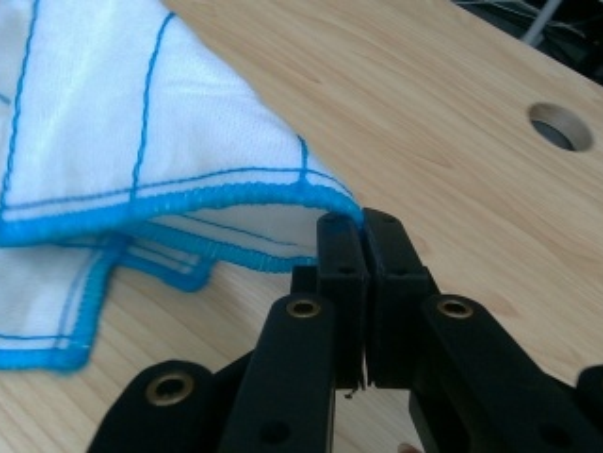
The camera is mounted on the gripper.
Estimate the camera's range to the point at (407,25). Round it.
32 centimetres.

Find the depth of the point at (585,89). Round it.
32 centimetres.

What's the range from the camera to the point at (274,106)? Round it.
24 centimetres.

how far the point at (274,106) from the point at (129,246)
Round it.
12 centimetres.

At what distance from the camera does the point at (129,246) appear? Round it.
18 centimetres.

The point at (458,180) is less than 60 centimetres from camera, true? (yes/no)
Yes.

